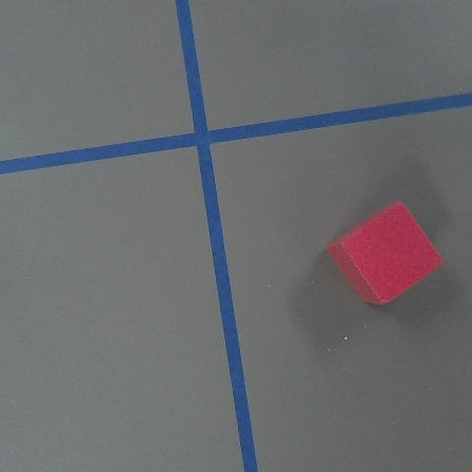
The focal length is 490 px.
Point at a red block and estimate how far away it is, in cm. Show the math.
Position in the image: (386, 254)
Endpoints: (362, 222), (408, 287)
Span in pixels = √((408 - 362)² + (287 - 222)²) = 80 px
Actual span ≈ 5.1 cm
Distance from the camera = focal length · actual span / span in pixels = 490 · 5.1 / 80 = 31.2 cm
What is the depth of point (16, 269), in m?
0.367
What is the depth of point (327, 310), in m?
0.367
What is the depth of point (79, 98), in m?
0.370
